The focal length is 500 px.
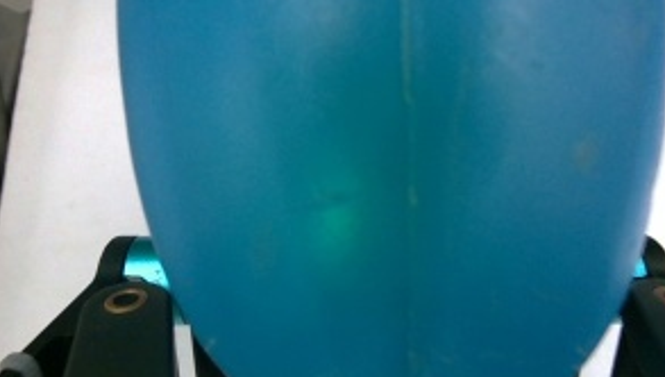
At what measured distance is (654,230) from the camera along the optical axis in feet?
0.78

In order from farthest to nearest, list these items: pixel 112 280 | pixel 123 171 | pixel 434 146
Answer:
1. pixel 123 171
2. pixel 112 280
3. pixel 434 146

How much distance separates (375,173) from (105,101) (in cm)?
27.1

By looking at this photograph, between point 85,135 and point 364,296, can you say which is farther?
point 85,135

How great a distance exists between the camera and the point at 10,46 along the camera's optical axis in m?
0.35

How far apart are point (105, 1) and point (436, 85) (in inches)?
12.66

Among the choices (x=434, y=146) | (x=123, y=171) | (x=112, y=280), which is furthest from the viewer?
(x=123, y=171)

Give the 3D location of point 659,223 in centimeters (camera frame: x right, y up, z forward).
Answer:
(15.5, -1.7, 23.7)

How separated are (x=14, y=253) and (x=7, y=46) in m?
0.18

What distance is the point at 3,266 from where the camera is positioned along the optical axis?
9.66 inches

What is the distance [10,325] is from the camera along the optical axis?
23.4 centimetres

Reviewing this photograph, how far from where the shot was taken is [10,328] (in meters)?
0.23

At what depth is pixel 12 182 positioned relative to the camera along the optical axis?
263 millimetres

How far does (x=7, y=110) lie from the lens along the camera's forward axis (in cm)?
33.1

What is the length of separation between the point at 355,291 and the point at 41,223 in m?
0.25

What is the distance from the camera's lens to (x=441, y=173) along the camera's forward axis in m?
0.05

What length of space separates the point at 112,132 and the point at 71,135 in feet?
0.08

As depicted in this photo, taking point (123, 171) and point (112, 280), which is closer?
point (112, 280)

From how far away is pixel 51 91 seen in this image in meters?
0.28

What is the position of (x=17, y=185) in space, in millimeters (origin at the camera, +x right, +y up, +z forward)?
(-172, 2, 262)

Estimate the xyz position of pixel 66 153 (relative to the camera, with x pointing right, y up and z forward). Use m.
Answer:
(-0.147, 0.020, 0.267)

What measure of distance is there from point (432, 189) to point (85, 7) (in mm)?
327

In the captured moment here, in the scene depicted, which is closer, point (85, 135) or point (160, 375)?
point (160, 375)
